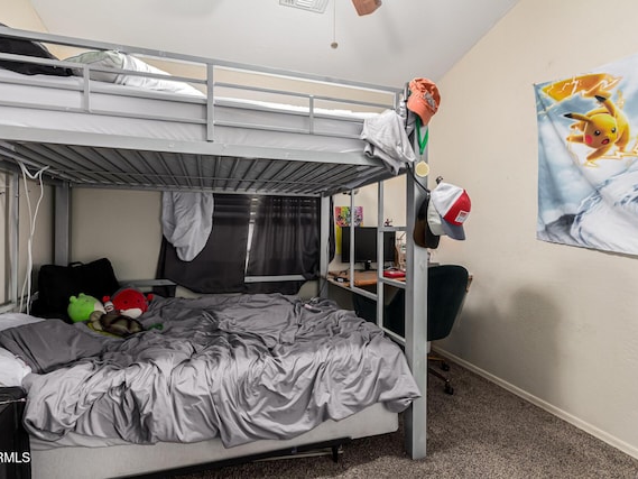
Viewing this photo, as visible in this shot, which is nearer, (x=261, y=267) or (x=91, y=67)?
(x=91, y=67)

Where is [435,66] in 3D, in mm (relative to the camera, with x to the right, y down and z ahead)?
(1065, -1584, 3004)

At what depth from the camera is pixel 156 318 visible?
2.21 m

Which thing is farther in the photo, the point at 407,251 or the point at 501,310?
the point at 501,310

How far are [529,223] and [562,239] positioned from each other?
0.26 meters

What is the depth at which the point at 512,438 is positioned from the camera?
1.89 metres

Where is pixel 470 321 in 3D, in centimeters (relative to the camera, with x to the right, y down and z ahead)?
(130, 71, 283)

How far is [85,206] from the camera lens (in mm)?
2630

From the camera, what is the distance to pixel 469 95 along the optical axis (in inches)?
111

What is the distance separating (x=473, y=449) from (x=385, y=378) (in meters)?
0.69

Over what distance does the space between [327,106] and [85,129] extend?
2442mm

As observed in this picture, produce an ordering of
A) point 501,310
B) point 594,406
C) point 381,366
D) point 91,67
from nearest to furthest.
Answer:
point 91,67, point 381,366, point 594,406, point 501,310

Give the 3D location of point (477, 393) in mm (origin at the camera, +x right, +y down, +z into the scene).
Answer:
(1150, 1122, 2398)

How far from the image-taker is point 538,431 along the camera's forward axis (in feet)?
6.44

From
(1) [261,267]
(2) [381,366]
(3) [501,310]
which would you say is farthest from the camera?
(1) [261,267]

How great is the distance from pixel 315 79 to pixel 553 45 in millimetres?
1791

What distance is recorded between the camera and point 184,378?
1.36 metres

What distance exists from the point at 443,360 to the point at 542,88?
2179 millimetres

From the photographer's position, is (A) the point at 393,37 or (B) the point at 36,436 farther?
(A) the point at 393,37

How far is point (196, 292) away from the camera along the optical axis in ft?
9.39

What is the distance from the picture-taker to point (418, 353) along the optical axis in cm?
166

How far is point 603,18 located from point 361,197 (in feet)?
6.72

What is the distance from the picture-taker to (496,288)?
2.60 m
